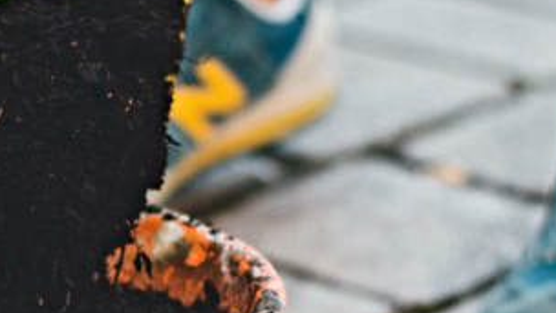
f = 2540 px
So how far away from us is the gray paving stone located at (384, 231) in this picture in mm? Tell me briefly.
Maybe 1072 millimetres.
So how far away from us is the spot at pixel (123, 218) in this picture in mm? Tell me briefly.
Maybe 780 millimetres.
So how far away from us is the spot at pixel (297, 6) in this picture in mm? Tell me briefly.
Maybe 1140 millimetres.
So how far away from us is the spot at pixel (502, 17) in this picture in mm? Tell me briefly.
Maybe 1350 millimetres.
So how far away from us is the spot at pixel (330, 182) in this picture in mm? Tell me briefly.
Maybe 1123 millimetres.
